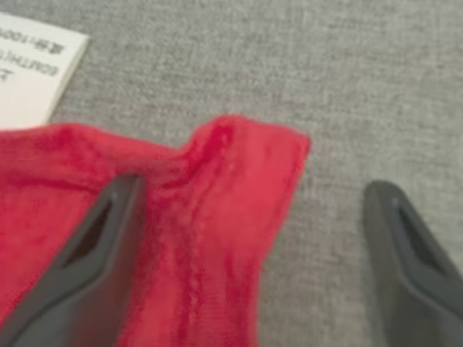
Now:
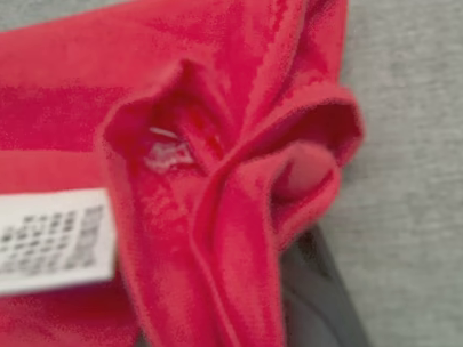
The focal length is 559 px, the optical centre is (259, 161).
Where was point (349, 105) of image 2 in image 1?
moved
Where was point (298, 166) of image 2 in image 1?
moved
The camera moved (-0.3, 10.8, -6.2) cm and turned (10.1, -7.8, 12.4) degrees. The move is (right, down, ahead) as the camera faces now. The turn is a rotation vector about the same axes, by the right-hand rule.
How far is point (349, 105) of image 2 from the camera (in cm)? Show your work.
Same point in image 1: it moved, so can't triangulate
Depth by eye ≈ 9.2 cm
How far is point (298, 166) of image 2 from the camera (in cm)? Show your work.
Same point in image 1: it moved, so can't triangulate
Depth by eye ≈ 8.7 cm
